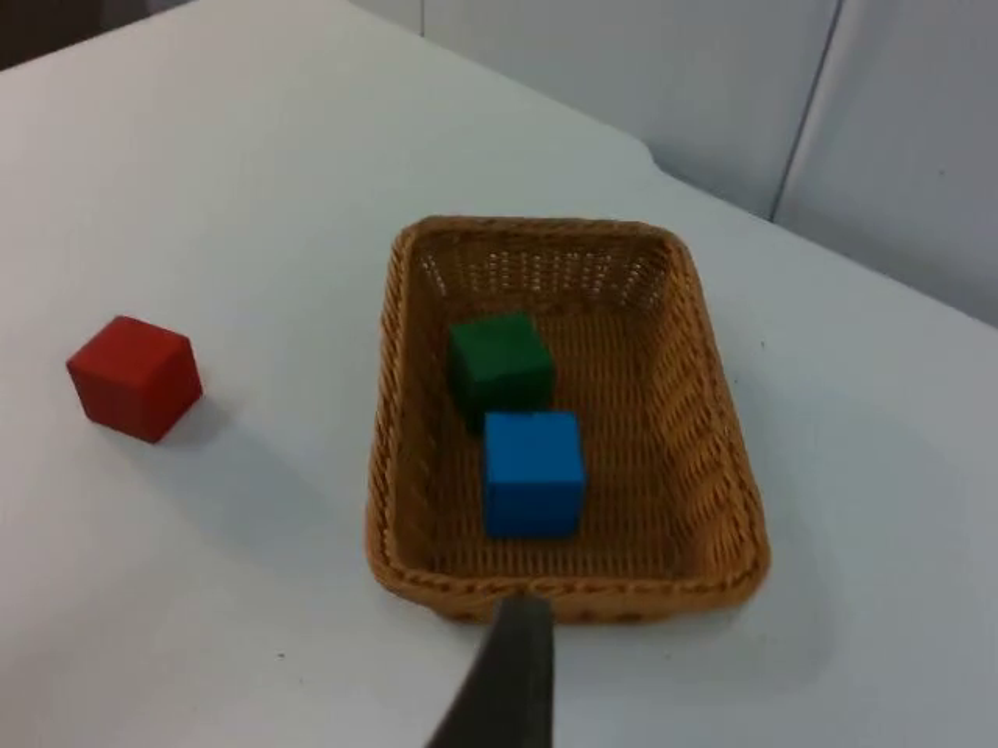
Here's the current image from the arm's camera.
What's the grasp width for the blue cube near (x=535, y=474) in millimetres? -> That'd be about 51 millimetres.
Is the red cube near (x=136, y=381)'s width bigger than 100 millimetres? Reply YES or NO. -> NO
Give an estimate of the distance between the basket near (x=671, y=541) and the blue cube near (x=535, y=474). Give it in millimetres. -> Roughly 94 millimetres.
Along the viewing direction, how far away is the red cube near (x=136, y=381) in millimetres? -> Depth: 543 millimetres.
